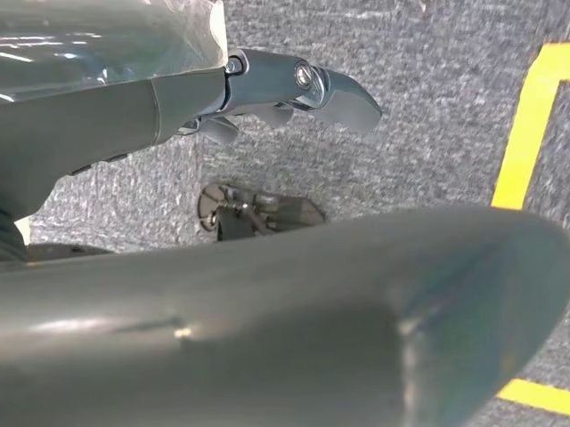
Prompt: Find the depth of the spot at pixel (99, 218). No need to be exact.
Response: The spot at pixel (99, 218) has a depth from the camera of 67 cm.

Prompt: Let me know the depth of the spot at pixel (53, 229). No need to be exact.
Response: In this image, the depth of the spot at pixel (53, 229) is roughly 69 cm.

Prompt: Pick the nearer of the spot at pixel (551, 124) and the spot at pixel (206, 169).
Response: Of the spot at pixel (551, 124) and the spot at pixel (206, 169), the shallower in depth is the spot at pixel (551, 124).

Prompt: How far does the camera sit from the spot at pixel (84, 212)? No need to be exact.
Response: The camera is separated from the spot at pixel (84, 212) by 67 cm.

Prompt: Need depth of the spot at pixel (511, 67) from the camera. No need to be exact.
Response: From where the picture was taken, the spot at pixel (511, 67) is about 49 cm away.

Prompt: More than 100 cm between the camera and the spot at pixel (353, 33)?
Response: No

Prompt: Please determine how far apart the spot at pixel (206, 169) and the spot at pixel (551, 124) are. No need to be exact.
Response: The distance from the spot at pixel (206, 169) to the spot at pixel (551, 124) is 48 cm.

